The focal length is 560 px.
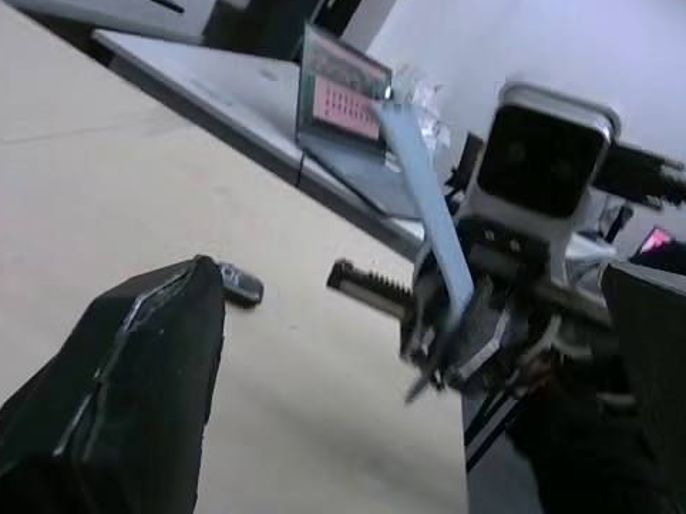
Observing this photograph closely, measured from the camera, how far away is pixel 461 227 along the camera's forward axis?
21.8 centimetres

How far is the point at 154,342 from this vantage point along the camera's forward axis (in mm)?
69

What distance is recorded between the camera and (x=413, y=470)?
33.7 centimetres

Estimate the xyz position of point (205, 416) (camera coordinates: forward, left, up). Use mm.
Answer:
(89, 22, -25)

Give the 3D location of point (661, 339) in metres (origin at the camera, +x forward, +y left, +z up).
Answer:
(0.080, -0.047, -0.012)

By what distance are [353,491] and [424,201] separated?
20.6 cm

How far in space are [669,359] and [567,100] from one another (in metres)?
0.14

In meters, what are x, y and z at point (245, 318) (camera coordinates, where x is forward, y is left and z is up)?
(0.385, 0.069, -0.042)

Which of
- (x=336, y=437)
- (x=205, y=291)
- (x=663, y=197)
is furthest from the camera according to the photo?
(x=336, y=437)

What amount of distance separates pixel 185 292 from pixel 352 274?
0.501ft

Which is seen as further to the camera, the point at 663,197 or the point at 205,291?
the point at 663,197

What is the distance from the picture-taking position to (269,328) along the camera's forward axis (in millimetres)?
392

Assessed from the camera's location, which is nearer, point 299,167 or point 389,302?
point 389,302

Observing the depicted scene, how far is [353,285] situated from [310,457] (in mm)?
119

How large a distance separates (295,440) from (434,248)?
0.19 meters

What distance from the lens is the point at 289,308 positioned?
1.416 feet

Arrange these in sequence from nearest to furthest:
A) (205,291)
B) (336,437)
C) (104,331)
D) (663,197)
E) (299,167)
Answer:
(104,331) < (205,291) < (663,197) < (336,437) < (299,167)

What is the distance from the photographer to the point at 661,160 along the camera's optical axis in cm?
20.0

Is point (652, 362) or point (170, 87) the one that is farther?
point (170, 87)

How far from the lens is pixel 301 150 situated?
100.5 centimetres

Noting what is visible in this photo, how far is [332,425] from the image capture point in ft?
1.09

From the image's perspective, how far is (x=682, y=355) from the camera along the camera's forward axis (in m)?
0.07

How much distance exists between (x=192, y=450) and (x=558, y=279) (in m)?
0.17
